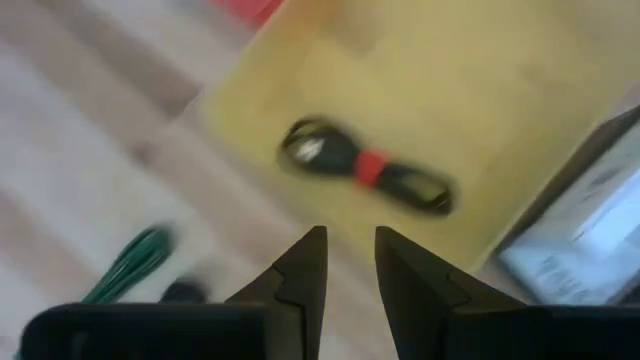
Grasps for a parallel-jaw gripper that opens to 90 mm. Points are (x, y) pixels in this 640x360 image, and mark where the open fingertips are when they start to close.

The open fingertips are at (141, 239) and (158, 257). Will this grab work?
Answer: No

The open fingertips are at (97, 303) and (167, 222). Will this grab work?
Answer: Yes

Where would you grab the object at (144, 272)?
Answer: [[96, 304], [170, 223]]

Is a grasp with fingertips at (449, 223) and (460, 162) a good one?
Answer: No

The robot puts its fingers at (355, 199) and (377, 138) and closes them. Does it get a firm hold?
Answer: Yes

